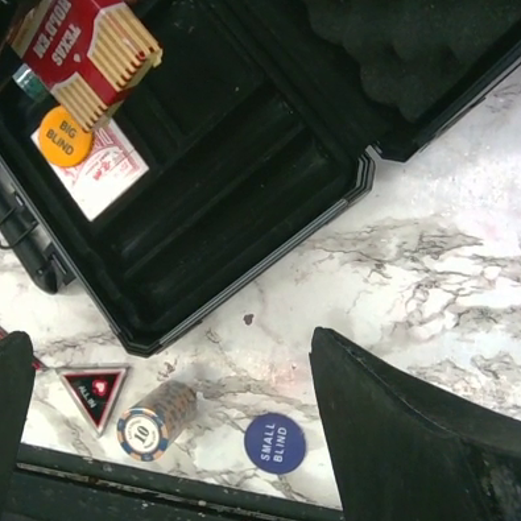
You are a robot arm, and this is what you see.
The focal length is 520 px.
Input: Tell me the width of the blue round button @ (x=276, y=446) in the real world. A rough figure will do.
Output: It's about 48 mm across.
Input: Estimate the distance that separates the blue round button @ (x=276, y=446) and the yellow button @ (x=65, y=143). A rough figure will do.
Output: About 291 mm apart.
